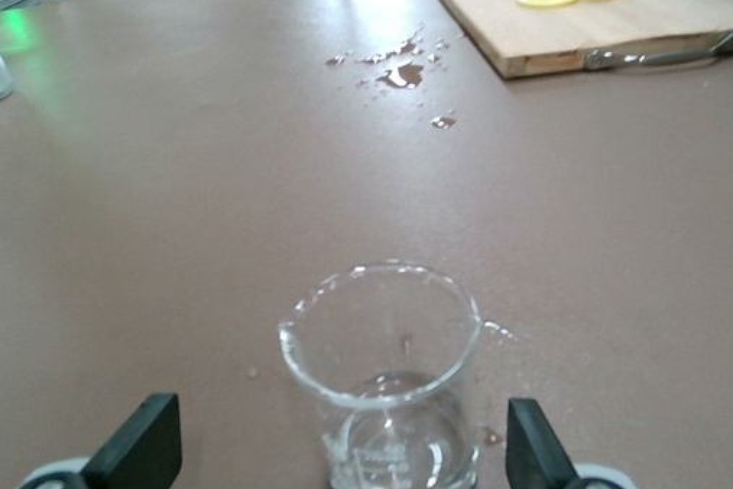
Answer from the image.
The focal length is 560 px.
fingertips to the wooden cutting board at 668,10, forward component along the gripper's pointing direction only? Measure in centimeters. 31.6 centimetres
how much to nudge the hand left or right for the wooden cutting board at 668,10
Measure in centimeters. 24.8 centimetres to the right
Which direction, up or down in its own view, must the hand go to point right at the wooden cutting board at 668,10? up
